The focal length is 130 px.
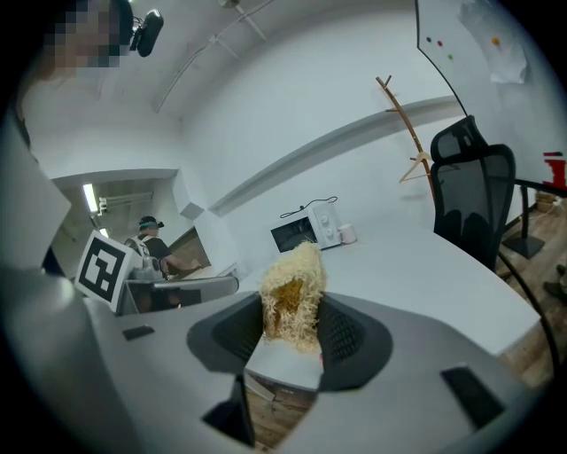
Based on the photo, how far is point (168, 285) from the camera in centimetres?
10.1

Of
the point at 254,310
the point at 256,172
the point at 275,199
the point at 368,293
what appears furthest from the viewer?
the point at 275,199

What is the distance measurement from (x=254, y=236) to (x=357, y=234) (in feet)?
3.657

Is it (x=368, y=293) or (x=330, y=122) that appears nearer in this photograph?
(x=368, y=293)

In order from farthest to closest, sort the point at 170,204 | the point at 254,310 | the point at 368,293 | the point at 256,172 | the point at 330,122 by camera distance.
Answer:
the point at 170,204 → the point at 256,172 → the point at 330,122 → the point at 368,293 → the point at 254,310

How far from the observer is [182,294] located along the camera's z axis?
10.7cm

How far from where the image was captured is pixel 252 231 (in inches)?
60.17

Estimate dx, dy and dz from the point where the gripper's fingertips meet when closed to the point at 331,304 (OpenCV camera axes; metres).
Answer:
(0.036, -0.001, -0.028)

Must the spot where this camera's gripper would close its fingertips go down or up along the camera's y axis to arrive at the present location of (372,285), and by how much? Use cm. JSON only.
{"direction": "down", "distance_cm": 11.9}

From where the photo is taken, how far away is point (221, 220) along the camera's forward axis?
5.502ft

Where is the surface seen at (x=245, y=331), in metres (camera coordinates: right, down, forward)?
(-0.028, 0.071, 0.074)

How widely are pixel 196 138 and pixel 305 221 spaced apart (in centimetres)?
186.1

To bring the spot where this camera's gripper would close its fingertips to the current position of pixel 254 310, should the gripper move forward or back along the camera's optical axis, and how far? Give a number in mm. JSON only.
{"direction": "back", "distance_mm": 19}

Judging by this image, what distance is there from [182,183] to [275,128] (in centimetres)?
134.1

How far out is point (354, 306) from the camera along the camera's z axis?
2.76 inches

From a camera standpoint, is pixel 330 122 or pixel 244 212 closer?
pixel 330 122

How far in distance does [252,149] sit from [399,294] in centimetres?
139.9

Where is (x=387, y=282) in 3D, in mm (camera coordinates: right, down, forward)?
(275, 159, 303)

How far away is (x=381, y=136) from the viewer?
2.707ft

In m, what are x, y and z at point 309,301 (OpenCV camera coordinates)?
(0.015, 0.055, 0.087)

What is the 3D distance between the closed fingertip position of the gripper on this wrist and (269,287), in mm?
15

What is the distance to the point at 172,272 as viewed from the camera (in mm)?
2691

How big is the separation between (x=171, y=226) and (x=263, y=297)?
316.1 cm

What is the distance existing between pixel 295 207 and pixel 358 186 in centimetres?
58.5

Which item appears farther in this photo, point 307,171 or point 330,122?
point 307,171

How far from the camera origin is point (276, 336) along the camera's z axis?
9.1 centimetres

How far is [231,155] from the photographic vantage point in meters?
1.246
